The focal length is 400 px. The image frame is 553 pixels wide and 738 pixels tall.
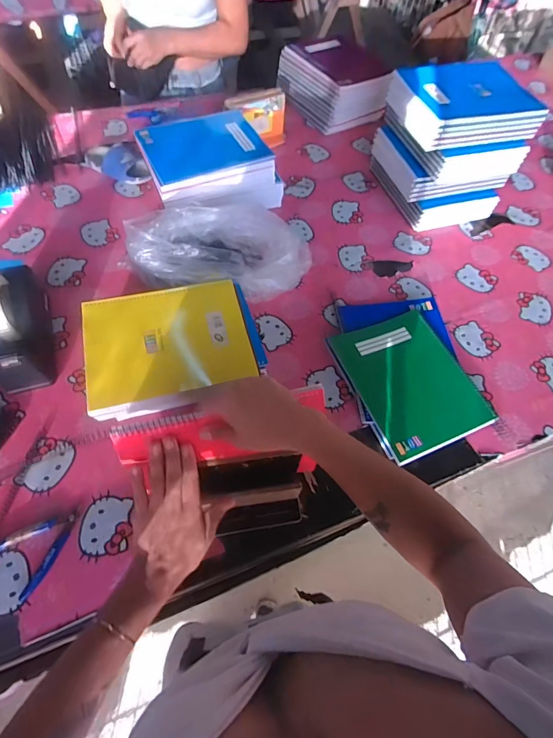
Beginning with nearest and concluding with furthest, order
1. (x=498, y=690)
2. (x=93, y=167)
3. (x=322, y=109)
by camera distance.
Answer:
(x=498, y=690), (x=93, y=167), (x=322, y=109)

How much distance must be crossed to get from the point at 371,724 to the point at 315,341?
1.998ft

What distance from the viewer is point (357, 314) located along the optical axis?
0.82 m

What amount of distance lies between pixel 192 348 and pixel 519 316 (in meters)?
0.69

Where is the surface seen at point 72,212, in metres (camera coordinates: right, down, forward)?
(-0.470, -0.360, 0.932)

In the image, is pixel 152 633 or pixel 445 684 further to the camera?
pixel 152 633

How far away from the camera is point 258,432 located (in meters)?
0.44

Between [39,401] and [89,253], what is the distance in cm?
35.9

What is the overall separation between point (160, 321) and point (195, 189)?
0.36 meters

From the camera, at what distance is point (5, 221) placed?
0.90 meters

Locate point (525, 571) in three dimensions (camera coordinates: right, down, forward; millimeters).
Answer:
(932, 756, 1514)

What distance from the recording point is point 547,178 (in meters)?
1.15

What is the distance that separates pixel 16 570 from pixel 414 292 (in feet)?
2.80

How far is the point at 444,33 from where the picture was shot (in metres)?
1.98

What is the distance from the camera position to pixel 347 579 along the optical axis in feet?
4.78

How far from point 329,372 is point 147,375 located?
323mm

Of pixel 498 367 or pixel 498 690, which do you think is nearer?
pixel 498 690

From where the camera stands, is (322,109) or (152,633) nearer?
(322,109)

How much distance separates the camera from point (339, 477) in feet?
1.41

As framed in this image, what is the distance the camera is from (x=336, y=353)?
0.76 m

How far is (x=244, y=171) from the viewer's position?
0.89 metres

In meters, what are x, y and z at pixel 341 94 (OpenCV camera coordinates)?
(0.175, -0.738, 1.090)

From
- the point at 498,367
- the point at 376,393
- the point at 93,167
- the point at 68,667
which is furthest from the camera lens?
the point at 93,167
